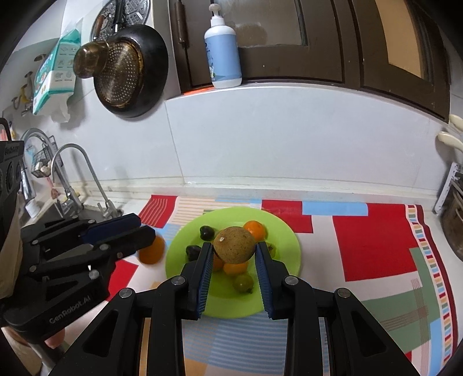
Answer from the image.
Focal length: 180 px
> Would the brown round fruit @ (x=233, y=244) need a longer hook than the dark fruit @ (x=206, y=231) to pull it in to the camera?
No.
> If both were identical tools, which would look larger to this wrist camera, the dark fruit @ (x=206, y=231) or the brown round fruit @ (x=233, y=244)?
The brown round fruit.
